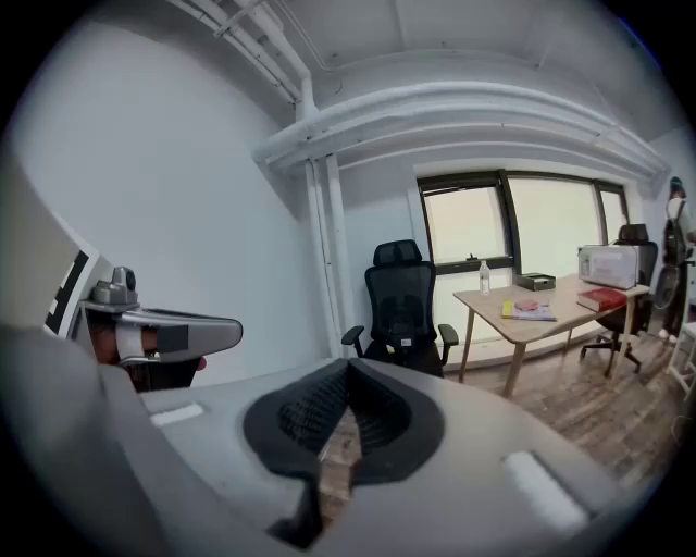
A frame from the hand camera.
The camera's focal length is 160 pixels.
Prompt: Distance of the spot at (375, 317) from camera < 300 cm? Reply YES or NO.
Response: YES

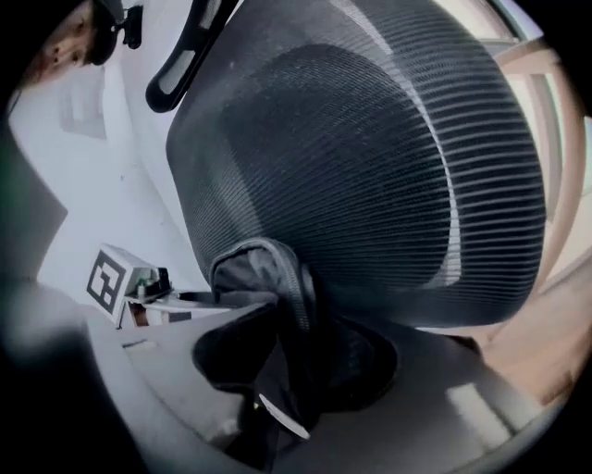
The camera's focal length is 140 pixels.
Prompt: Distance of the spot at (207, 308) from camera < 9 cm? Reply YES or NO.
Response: NO

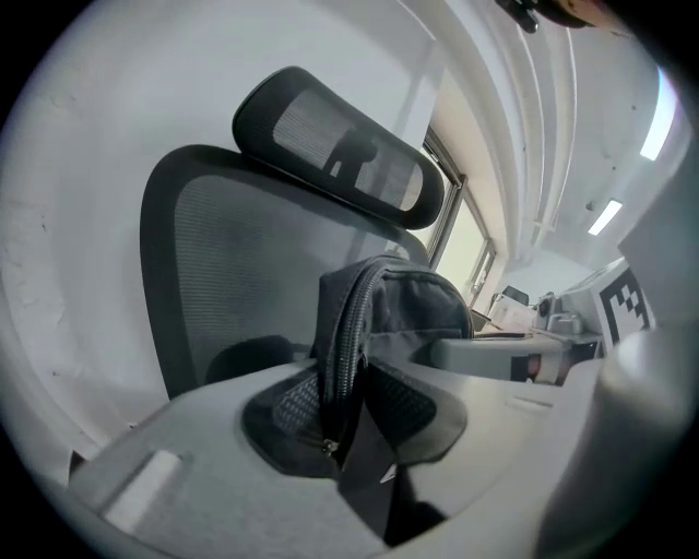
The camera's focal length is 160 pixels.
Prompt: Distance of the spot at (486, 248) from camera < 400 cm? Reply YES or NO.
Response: YES

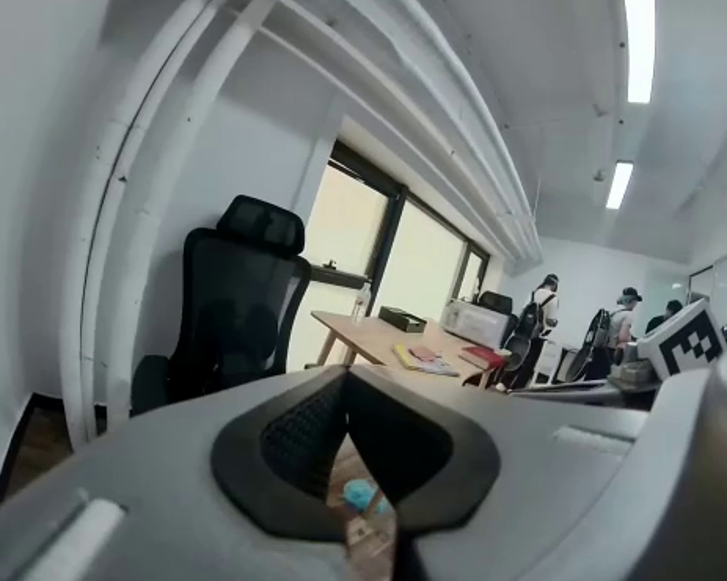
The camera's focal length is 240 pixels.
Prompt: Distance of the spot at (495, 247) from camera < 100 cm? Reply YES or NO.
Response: NO

